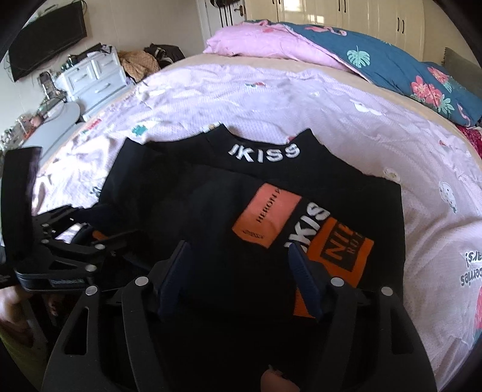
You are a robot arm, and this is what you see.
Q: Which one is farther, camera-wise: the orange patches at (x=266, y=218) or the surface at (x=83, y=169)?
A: The surface at (x=83, y=169).
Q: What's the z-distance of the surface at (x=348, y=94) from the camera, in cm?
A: 35.3 cm.
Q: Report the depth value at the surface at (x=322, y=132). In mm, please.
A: 270 mm.
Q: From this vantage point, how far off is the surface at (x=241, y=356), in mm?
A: 100 mm.
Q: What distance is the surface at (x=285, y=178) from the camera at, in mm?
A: 204 mm.
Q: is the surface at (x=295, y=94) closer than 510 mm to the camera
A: Yes.
